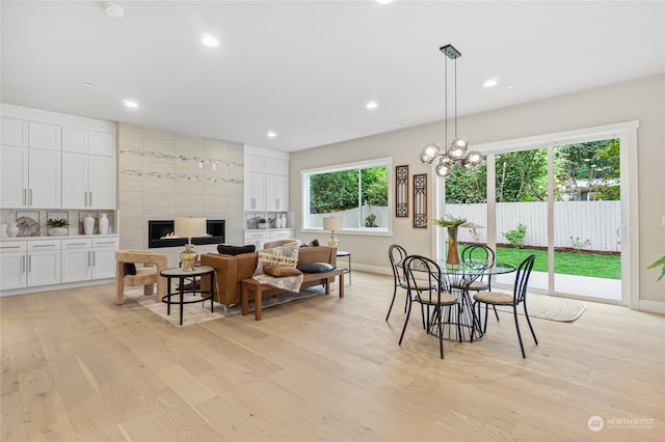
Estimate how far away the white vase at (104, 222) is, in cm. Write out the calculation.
Edge pixels: (103, 213), (103, 234)
Physical size ≈ 38.2 cm
Apparent size = 234 - 213 = 21 px
Focal length ≈ 320 px
Depth = focal length * physical size / apparent size = 320 * 38.2 / 21 = 582.1 cm
